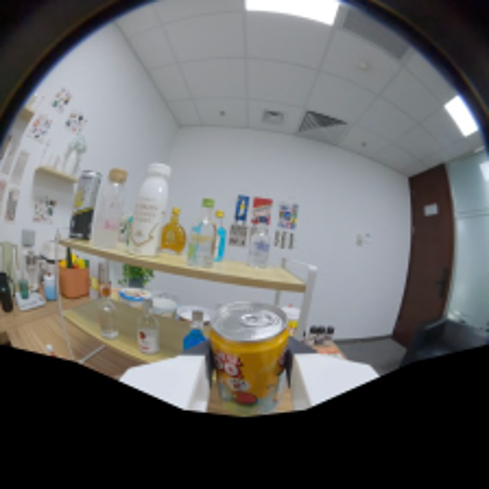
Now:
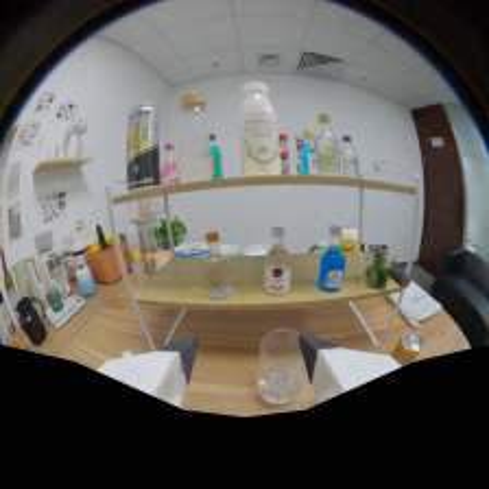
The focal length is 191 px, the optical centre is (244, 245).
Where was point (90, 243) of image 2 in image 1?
[61, 257]
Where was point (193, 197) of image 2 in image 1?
hidden
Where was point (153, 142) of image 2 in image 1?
[90, 205]
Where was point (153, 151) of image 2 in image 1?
[89, 212]
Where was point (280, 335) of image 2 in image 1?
hidden
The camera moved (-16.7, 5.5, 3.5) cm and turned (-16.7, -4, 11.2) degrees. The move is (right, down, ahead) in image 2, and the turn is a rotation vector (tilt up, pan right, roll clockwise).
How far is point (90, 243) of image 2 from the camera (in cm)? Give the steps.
In image 1: (61, 257)
Lens distortion: too large to triangulate
Depth ≈ 66.7 cm
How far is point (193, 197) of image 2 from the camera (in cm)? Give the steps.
In image 1: hidden, so can't triangulate
Depth ≈ 202.2 cm
